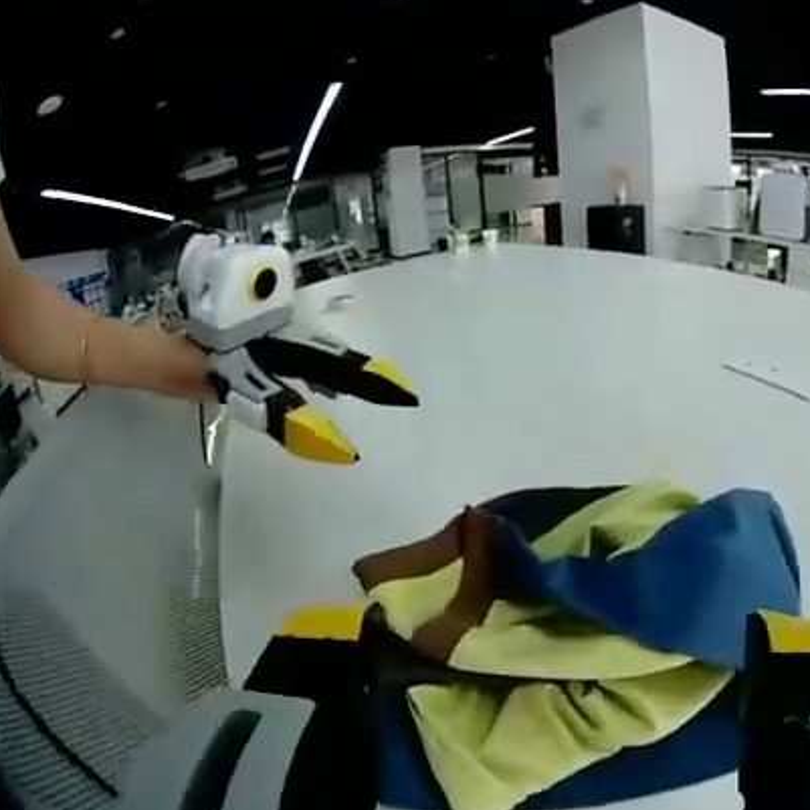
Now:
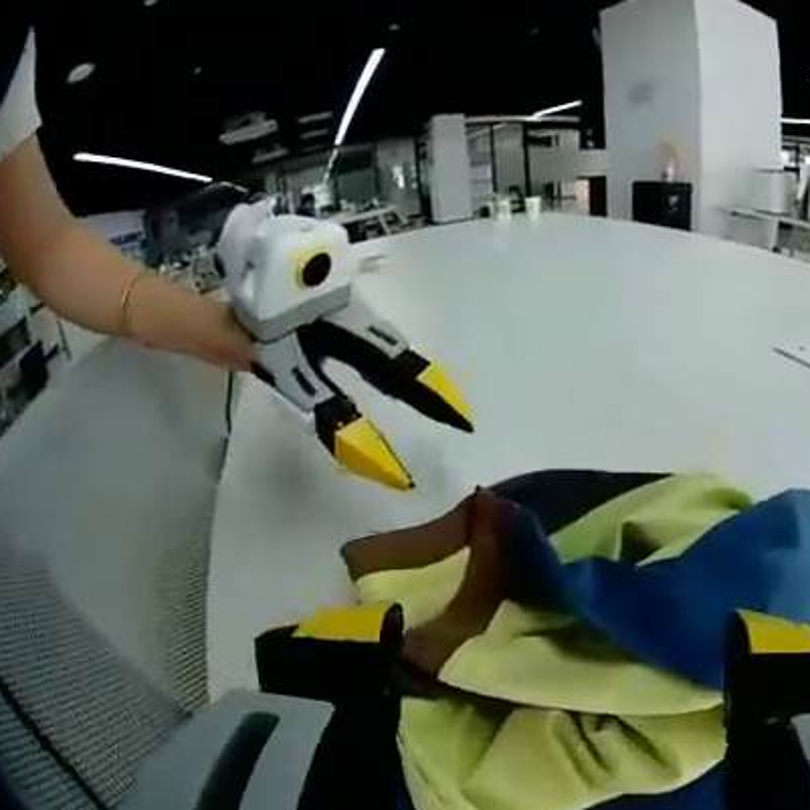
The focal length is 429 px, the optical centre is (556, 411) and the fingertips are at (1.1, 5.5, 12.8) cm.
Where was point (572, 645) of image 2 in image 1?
[557, 628]
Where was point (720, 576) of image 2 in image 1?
[673, 563]
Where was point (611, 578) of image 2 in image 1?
[584, 571]
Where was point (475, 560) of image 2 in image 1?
[469, 567]
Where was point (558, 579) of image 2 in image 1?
[540, 576]
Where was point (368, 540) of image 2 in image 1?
[375, 557]
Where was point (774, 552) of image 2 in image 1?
[717, 542]
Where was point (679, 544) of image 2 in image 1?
[637, 541]
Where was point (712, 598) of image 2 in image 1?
[668, 581]
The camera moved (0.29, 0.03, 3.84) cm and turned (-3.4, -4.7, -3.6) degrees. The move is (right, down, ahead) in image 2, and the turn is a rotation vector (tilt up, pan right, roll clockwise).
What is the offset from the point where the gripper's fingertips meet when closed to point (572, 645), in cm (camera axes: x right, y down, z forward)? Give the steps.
Same point in image 1: (557, 628)
Lens distortion: significant, but it mostly cancels in the depth
Corrected for the turn = (557, 628) rotated by (3.4, 4.7, 3.6) degrees = (579, 598)
Disparity in y = 598 − 645 = -47 px
Pixels from centre = 598 − 411 = 187 px
Depth = (focal length × move down − pixels from centre × move ahead) ÷ disparity = (429 × 0.03 − 187 × 3.84) ÷ (-47) = (12.87 − 718.08) ÷ (-47) = -705.21 ÷ (-47) = 15.0 cm
Right of the camera ≈ 0.6 cm
Down from the camera ≈ 9.1 cm
From the fingertips = (right, down, depth) − fingertips = (0.6, 9.1, 15.0) − (1.1, 5.5, 12.8) = (-0.5, 3.6, 2.2) cm
Would the fingertips close on that exact spot? no
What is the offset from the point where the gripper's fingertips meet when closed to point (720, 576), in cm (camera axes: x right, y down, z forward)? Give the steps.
Same point in image 1: (673, 563)
Lens distortion: too large to triangulate
Depth ≈ 14.2 cm
Right of the camera ≈ 6.0 cm
Down from the camera ≈ 6.1 cm
From the fingertips = (right, down, depth) − fingertips = (6.0, 6.1, 14.2) − (1.1, 5.5, 12.8) = (4.9, 0.6, 1.4) cm
Would the fingertips close on that exact spot? maybe
